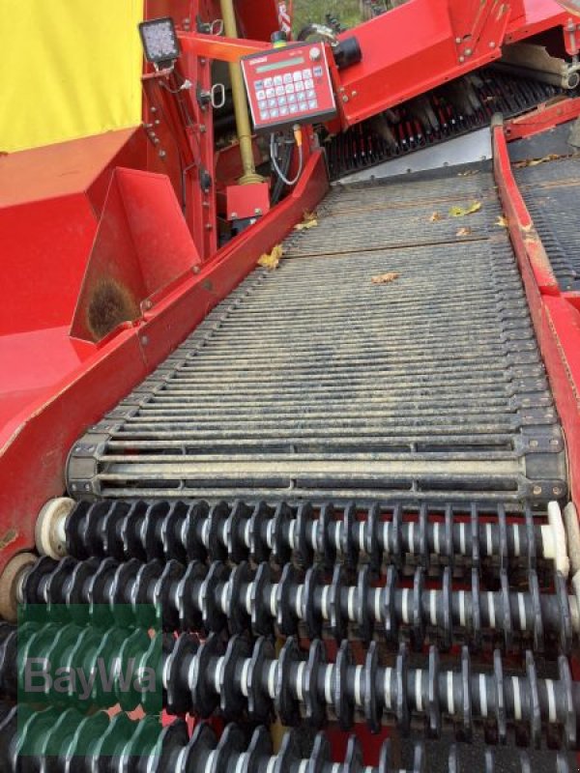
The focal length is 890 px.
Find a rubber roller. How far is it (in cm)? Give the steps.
Position in the image: (304, 533)
Endpoints: (37, 526), (563, 541)
Size in the image = √((563 - 37)² + (541 - 526)²) = 526 px
Actual size ≈ 77.4 cm
Distance = focal length · actual size / size in the image = 890 · 77.4 / 526 = 131.0 cm
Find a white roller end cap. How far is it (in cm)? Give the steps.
Position in the image: (559, 539)
Endpoints: (552, 501), (565, 576)
Size in the image = √((565 - 552)² + (576 - 501)²) = 76 px
Actual size ≈ 10.2 cm
Distance = focal length · actual size / size in the image = 890 · 10.2 / 76 = 119.4 cm
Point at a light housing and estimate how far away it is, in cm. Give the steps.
Position in the image: (159, 41)
Endpoints: (154, 18), (165, 64)
Size in the image = √((165 - 154)² + (64 - 18)²) = 47 px
Actual size ≈ 11.9 cm
Distance = focal length · actual size / size in the image = 890 · 11.9 / 47 = 225.3 cm
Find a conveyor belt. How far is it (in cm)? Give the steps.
Position in the image: (350, 369)
Endpoints: (68, 470), (528, 315)
Size in the image = √((528 - 68)² + (470 - 315)²) = 485 px
Actual size ≈ 88.7 cm
Distance = focal length · actual size / size in the image = 890 · 88.7 / 485 = 162.8 cm
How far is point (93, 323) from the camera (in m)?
1.949
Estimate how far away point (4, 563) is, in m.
1.326
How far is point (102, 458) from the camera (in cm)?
148.8
